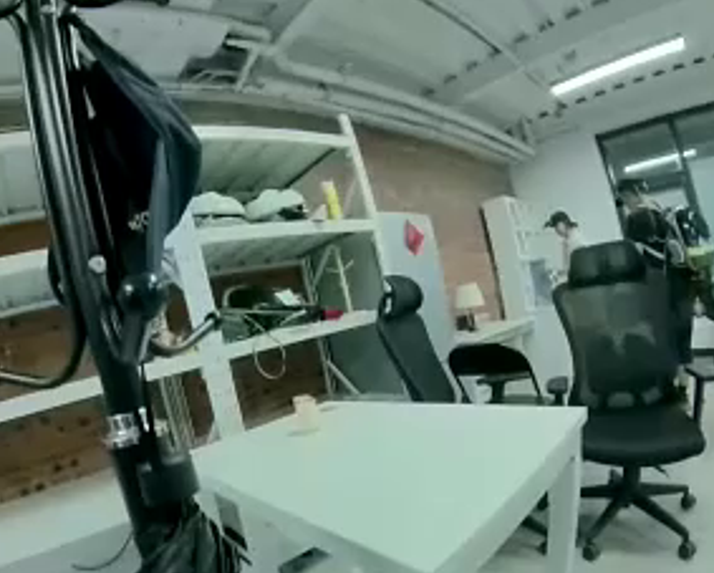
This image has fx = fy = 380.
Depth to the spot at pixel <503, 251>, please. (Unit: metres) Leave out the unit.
4.293

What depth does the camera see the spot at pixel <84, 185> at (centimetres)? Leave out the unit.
24.2

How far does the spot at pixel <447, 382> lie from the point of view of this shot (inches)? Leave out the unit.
70.6

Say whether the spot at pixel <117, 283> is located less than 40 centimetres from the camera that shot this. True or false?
True

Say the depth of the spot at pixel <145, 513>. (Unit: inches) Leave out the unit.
8.3

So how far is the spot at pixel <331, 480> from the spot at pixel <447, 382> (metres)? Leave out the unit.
1.269

